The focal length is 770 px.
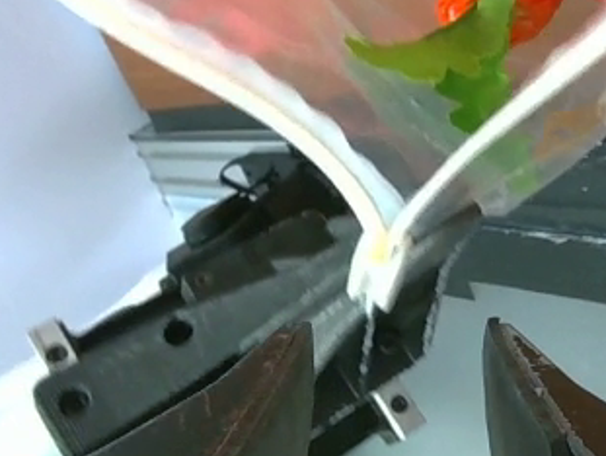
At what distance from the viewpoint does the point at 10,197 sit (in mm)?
743

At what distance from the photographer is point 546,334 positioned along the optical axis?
1.662ft

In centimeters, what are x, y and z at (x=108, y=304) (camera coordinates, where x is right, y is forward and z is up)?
(-19.5, 80.8, -7.9)

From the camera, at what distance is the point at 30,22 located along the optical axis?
29.03 inches

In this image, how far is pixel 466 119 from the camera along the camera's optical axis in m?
0.160

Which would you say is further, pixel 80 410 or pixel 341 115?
pixel 80 410

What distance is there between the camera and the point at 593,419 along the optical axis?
0.297 feet

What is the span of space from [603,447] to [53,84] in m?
0.741

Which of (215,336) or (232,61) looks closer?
(232,61)

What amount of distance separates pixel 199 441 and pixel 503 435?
52mm

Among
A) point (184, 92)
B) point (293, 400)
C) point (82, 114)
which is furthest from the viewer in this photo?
point (82, 114)

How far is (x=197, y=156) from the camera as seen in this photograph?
740mm

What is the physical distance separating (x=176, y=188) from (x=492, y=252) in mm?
405

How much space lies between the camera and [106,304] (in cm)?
80.6

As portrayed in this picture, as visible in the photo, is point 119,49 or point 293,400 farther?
point 119,49

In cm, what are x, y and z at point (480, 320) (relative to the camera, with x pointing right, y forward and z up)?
(13.0, 55.2, -6.8)

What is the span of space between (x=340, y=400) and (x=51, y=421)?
0.077 meters

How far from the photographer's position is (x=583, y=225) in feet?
1.410

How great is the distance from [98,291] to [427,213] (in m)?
0.693

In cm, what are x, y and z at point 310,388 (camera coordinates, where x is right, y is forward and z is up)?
(0.2, 14.5, -3.0)

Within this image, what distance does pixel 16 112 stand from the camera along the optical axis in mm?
739

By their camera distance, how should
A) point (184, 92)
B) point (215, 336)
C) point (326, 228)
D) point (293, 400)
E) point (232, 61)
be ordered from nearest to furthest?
point (293, 400)
point (232, 61)
point (215, 336)
point (326, 228)
point (184, 92)

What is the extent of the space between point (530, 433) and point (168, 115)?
68.7 centimetres
